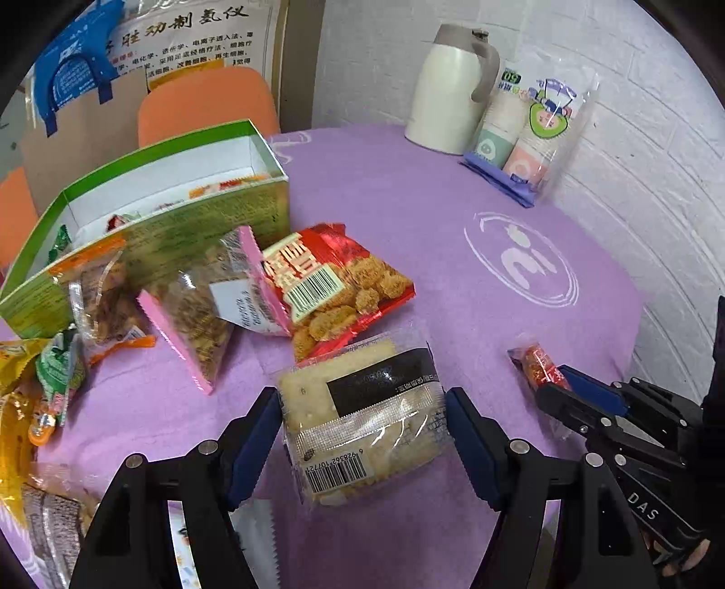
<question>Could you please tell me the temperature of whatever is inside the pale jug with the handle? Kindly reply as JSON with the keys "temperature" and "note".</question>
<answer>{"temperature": null, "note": "The temperature can't be told from a photo."}</answer>
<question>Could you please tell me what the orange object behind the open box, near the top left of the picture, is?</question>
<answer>The back of a chair</answer>
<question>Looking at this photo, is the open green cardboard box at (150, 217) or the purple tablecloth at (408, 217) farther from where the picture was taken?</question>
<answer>purple tablecloth</answer>
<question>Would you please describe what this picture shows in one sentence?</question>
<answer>Black gripper fingers are around a clear-wrapped snack on a purple-covered table, with other packaged snacks, an open box and a pale jug nearby, and another gripper at the right holding a small wrapped item.</answer>
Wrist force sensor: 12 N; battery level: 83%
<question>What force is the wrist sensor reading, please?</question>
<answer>12 N</answer>
